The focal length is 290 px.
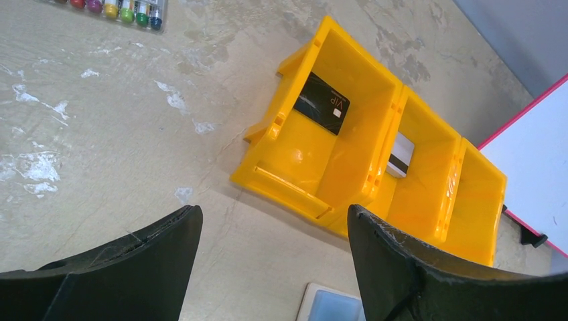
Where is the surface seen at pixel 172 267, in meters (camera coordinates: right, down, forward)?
(-0.044, 0.040, 0.109)

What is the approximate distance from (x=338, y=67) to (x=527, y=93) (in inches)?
22.61

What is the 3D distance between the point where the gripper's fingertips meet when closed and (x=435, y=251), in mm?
81

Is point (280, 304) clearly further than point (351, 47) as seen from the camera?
Yes

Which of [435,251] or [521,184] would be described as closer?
[435,251]

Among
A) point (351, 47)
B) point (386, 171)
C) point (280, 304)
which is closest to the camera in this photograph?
point (351, 47)

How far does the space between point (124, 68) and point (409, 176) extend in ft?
1.184

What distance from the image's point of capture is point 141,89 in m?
0.265

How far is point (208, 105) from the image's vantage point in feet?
0.967

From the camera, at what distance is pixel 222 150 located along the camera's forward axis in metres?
0.298

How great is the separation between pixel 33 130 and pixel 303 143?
0.820 feet

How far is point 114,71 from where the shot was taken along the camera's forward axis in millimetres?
256

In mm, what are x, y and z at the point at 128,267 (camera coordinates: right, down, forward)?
(-44, 29, 79)

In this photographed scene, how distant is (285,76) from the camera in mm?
321

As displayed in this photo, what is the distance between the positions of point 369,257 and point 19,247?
0.853 ft

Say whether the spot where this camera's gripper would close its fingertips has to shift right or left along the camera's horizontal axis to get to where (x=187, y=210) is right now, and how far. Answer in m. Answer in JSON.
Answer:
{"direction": "left", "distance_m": 0.037}

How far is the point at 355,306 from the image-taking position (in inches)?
14.14

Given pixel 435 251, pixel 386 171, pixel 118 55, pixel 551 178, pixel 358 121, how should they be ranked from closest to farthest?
pixel 435 251
pixel 118 55
pixel 358 121
pixel 386 171
pixel 551 178

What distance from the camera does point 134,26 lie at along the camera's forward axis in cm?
26.7

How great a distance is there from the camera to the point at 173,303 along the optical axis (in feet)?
0.365

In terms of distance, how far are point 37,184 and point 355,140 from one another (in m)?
0.297

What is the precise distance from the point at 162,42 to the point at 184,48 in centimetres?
2.1

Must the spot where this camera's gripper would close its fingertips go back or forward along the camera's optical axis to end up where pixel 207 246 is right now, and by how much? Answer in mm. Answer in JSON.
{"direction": "forward", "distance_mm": 135}

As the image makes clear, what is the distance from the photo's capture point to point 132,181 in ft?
0.839

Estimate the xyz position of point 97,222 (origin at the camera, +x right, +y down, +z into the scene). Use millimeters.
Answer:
(-161, 50, 241)

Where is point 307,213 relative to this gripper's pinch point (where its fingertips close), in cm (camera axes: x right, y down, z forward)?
(2.8, 2.8, 15.5)

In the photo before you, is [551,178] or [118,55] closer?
[118,55]
